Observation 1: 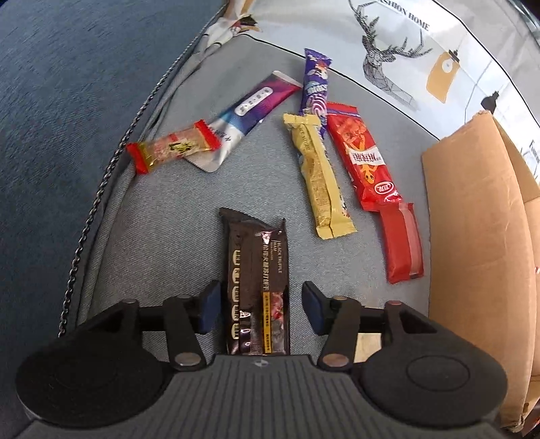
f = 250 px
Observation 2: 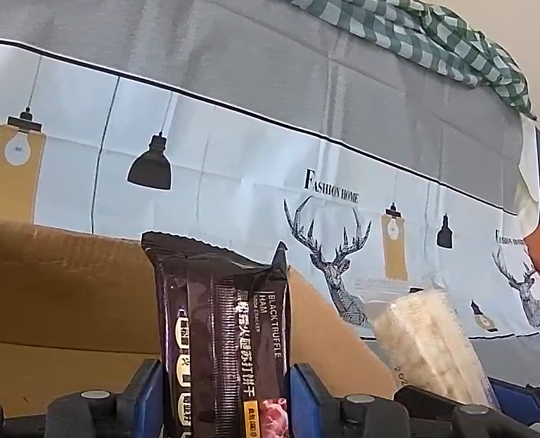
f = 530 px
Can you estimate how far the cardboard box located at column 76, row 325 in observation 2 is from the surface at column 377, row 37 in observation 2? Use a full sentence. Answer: The estimated distance from the cardboard box located at column 76, row 325 in observation 2 to the surface at column 377, row 37 in observation 2 is 67.8 centimeters.
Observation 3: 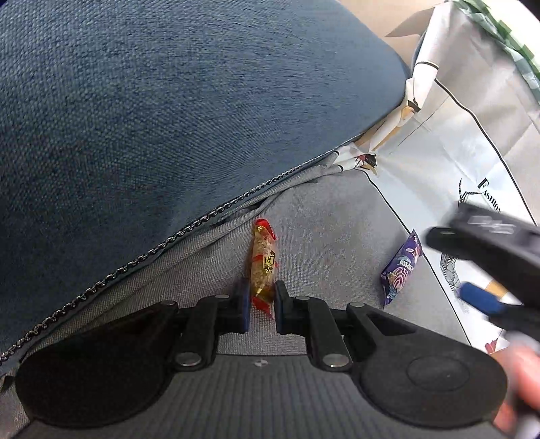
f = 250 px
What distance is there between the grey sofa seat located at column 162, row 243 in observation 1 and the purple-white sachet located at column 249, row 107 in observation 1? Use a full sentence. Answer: The Euclidean distance from the grey sofa seat located at column 162, row 243 in observation 1 to the purple-white sachet located at column 249, row 107 in observation 1 measures 14.4 centimeters.
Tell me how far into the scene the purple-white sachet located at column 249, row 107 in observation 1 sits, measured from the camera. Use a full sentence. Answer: The photo places the purple-white sachet located at column 249, row 107 in observation 1 at a depth of 21.5 centimeters.
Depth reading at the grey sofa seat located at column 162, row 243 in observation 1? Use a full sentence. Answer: Seen from the camera, the grey sofa seat located at column 162, row 243 in observation 1 lies at a depth of 16.2 centimeters.
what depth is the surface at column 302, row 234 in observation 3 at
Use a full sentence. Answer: The surface at column 302, row 234 in observation 3 lies at roughly 21.9 centimeters from the camera.
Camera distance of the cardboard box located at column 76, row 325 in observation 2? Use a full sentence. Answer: The cardboard box located at column 76, row 325 in observation 2 appears at a camera distance of 37.2 centimeters.
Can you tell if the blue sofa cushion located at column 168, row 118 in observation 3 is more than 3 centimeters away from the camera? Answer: yep
